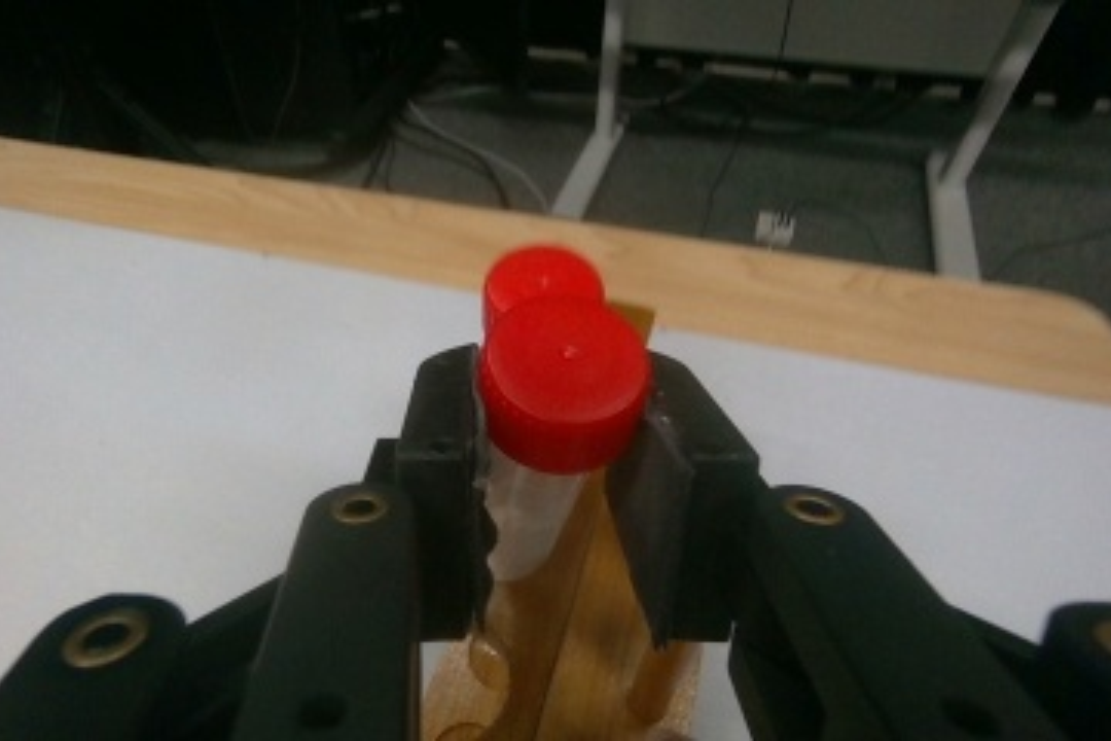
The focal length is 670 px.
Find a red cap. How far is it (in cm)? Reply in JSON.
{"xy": [566, 362], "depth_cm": 8.1}
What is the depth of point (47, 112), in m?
1.360
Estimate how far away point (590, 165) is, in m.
1.561
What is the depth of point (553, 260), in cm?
9.8
